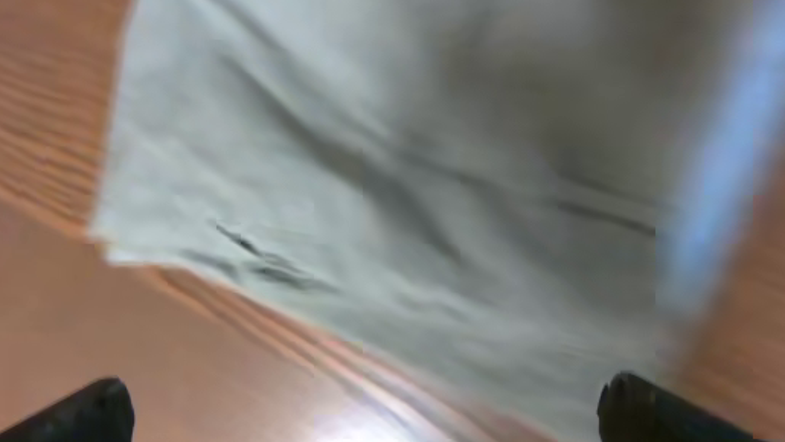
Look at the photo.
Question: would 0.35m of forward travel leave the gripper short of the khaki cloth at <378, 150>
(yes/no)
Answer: No.

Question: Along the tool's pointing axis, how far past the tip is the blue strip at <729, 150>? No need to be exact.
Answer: The blue strip at <729, 150> is 14cm ahead.

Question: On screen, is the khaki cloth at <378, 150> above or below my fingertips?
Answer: The khaki cloth at <378, 150> appears above the fingertips in the photo.

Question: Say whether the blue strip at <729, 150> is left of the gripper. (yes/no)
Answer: No.

